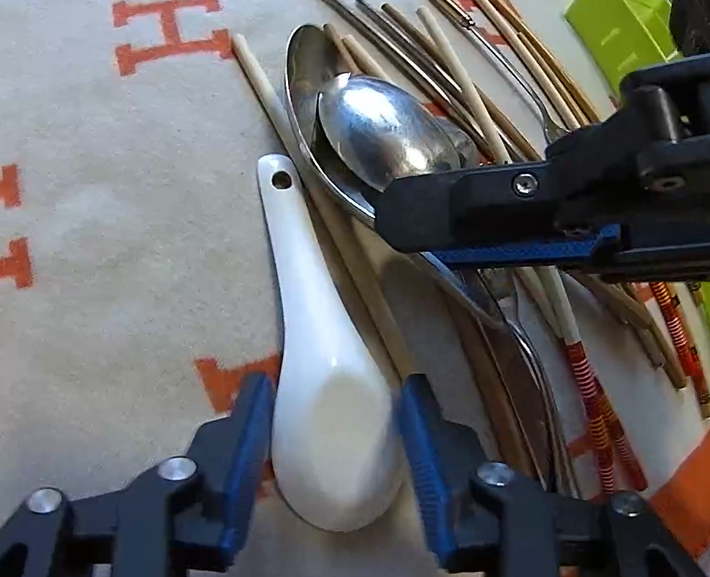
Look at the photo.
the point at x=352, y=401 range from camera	11 centimeters
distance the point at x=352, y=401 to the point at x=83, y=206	10 centimeters
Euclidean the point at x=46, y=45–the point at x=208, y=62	7 centimeters
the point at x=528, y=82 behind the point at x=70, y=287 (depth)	8 centimeters
